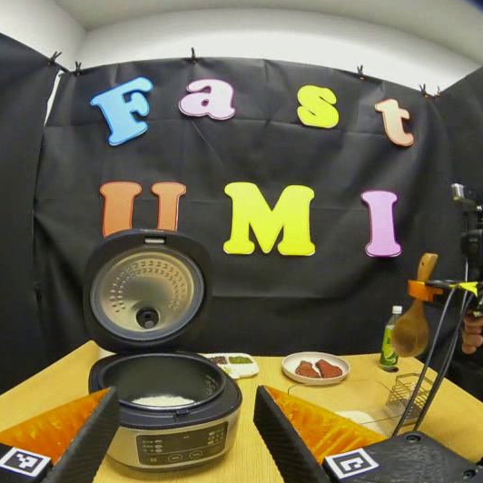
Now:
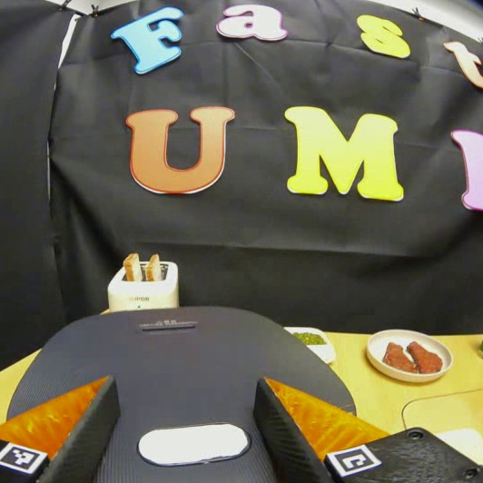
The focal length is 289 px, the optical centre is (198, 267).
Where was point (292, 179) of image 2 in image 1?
[227, 243]
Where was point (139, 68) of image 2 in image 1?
[112, 140]
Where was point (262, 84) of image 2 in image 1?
[209, 162]
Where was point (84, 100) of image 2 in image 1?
[65, 165]
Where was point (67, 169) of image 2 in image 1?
[49, 227]
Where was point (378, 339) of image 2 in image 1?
[291, 358]
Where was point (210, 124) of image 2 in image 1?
[166, 198]
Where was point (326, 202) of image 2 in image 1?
[254, 258]
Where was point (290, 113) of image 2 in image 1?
[228, 189]
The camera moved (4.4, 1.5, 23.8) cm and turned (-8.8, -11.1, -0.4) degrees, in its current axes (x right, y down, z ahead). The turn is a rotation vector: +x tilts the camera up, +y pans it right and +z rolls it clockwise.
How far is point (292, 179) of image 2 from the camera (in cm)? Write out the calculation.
Match in image 1: (227, 243)
Lens distortion: too large to triangulate
Estimated depth ≈ 68.9 cm
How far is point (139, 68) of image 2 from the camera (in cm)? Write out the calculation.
Match in image 1: (112, 140)
Lens distortion: too large to triangulate
Estimated depth ≈ 69.3 cm
